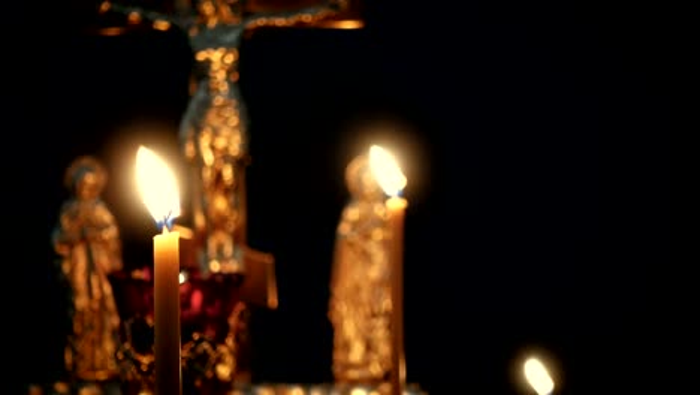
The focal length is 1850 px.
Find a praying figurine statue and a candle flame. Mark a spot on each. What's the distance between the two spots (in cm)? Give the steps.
Praying figurine statue: at (361, 283), depth ≈ 88.0 cm
Candle flame: at (157, 187), depth ≈ 57.9 cm
Offset in the image plane ≈ 7.9 cm
Depth offset = 88.0 − 57.9 = 30.1 cm
Distance = √(offset in the image plane² + depth offset²) = √(7.9² + 30.1²) = 31.1 cm
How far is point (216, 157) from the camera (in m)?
0.89
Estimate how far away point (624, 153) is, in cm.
92.8
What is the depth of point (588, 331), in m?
0.93
